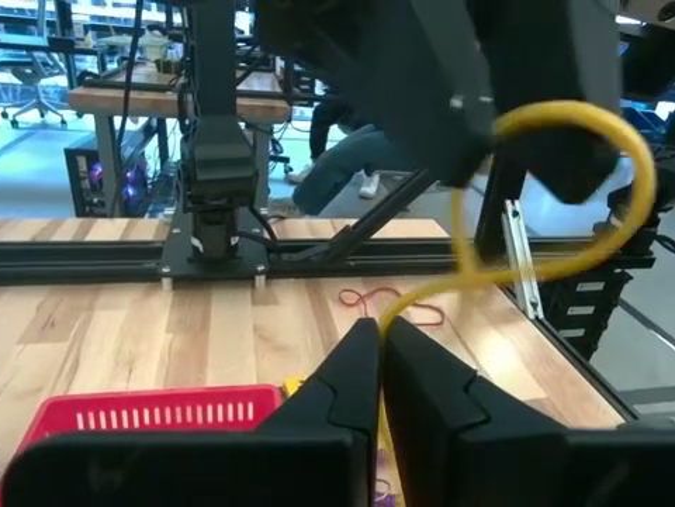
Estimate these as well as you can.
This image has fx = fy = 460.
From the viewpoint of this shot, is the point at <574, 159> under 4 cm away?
no

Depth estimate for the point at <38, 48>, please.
328.1 cm

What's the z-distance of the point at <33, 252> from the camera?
54.9 cm

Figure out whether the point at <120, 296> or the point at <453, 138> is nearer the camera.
the point at <453, 138>

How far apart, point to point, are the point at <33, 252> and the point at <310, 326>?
35.2 cm

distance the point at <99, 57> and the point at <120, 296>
339.9 cm

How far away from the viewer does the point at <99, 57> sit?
323.0 cm

